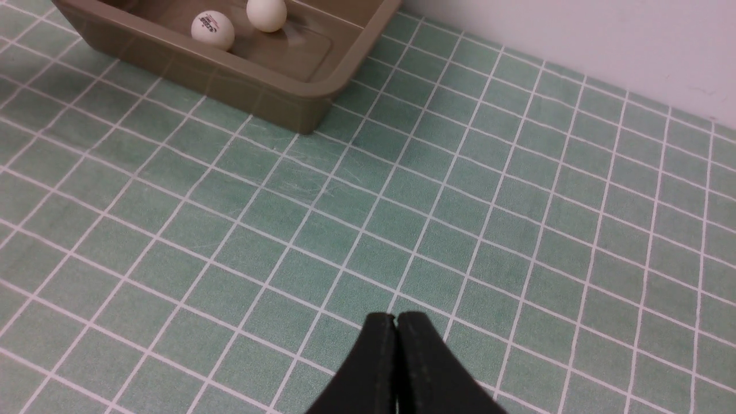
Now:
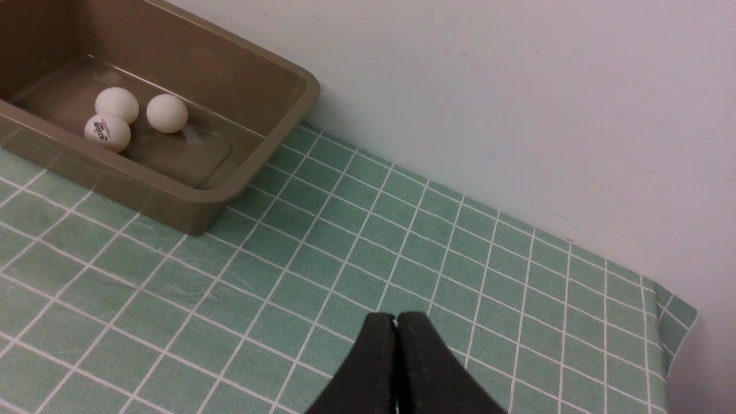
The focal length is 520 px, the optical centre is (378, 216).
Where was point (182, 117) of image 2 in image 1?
[281, 14]
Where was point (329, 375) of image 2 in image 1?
[447, 266]
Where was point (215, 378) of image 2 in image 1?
[338, 269]
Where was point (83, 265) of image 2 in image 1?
[206, 167]
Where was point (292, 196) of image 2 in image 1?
[397, 89]
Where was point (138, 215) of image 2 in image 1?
[250, 117]
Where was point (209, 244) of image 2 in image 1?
[320, 142]
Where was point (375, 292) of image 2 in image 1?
[490, 184]
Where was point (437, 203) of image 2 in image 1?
[555, 86]
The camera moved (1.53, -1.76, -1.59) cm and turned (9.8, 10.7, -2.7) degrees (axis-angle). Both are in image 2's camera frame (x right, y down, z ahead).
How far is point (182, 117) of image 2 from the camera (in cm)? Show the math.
Same point in image 1: (281, 14)
Lens distortion: small
With the camera's turn undone = (281, 14) rotated by (-9.8, -10.7, 2.7) degrees = (191, 97)
Disparity in y = 97 − 117 = -20 px
Pixels from centre = 97 − 216 = -119 px
Depth = (focal length × move down − pixels from centre × move ahead) ÷ disparity = (520 × (-1.76) − (-119) × (-1.59)) ÷ (-20) = (-915.2 − 189.21) ÷ (-20) = -1104.41 ÷ (-20) = 55.2 cm
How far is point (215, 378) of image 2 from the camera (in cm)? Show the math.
Same point in image 1: (338, 269)
Lens distortion: small
With the camera's turn undone = (338, 269) rotated by (-9.8, -10.7, 2.7) degrees = (230, 361)
Disparity in y = 361 − 378 = -17 px
Pixels from centre = 361 − 216 = 145 px
Depth = (focal length × move down − pixels from centre × move ahead) ÷ disparity = (520 × (-1.76) − 145 × (-1.59)) ÷ (-17) = (-915.2 − (-230.55)) ÷ (-17) = -684.65 ÷ (-17) = 40.3 cm
